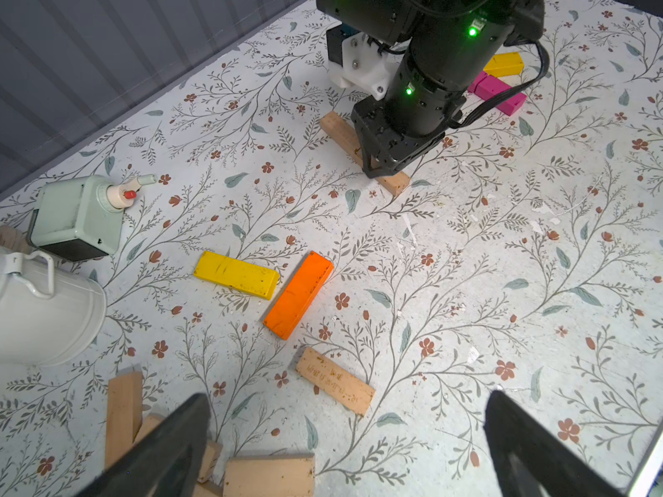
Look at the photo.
If you push the orange block near (296,297) sideways from its left side, as seen from the camera, does it move away from the gripper or toward the gripper?
toward the gripper
Counting pixel columns from the left edge, does the yellow block near (219,270) sit in a lower-numbered column than the purple block near (490,85)?
yes
If the arm on the image's right takes whichever of the two is further right, which does it take, the purple block near (490,85) or the orange block near (296,297)?
the purple block
